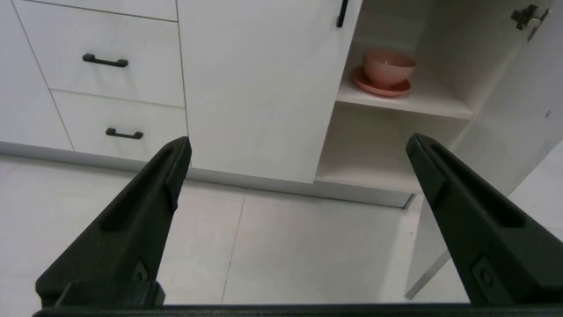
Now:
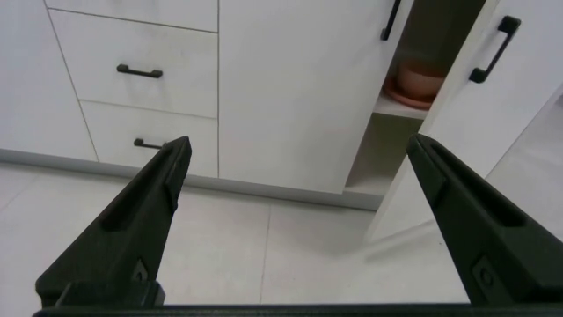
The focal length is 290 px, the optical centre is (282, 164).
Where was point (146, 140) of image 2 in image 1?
[118, 130]
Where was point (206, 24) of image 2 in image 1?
[165, 14]
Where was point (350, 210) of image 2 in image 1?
[324, 200]
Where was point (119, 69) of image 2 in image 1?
[85, 58]
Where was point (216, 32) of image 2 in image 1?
[176, 21]
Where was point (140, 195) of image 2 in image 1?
on the gripper
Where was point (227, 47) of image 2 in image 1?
[188, 36]
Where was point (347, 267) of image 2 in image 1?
[316, 255]
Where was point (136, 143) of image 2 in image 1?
[109, 132]
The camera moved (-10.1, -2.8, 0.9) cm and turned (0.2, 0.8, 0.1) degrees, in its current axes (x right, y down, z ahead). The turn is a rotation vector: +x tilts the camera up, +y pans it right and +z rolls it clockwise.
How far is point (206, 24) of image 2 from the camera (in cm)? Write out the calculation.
Same point in image 1: (165, 14)
Lens distortion: small
Without the rotation = (165, 14) rotated by (-0.2, -0.8, -0.1) degrees = (160, 15)
Disparity in x = 160 - 206 = -46 px
Pixels from centre = 160 - 282 = -122 px
Depth = (focal length · move right - pixels from centre · move ahead) / disparity = (290 · (-10.1) - (-122) · 0.9) / (-46) = (-2929 - (-109.8)) / (-46) = -2819.2 / (-46) = 61.3 cm
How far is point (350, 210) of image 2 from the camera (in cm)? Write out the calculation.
Same point in image 1: (324, 200)
Lens distortion: small
Without the rotation = (324, 200) rotated by (-0.2, -0.8, -0.1) degrees = (320, 201)
Disparity in x = 320 - 350 = -30 px
Pixels from centre = 320 - 282 = 38 px
Depth = (focal length · move right - pixels from centre · move ahead) / disparity = (290 · (-10.1) - 38 · 0.9) / (-30) = (-2929 - 34.2) / (-30) = -2963.2 / (-30) = 98.8 cm
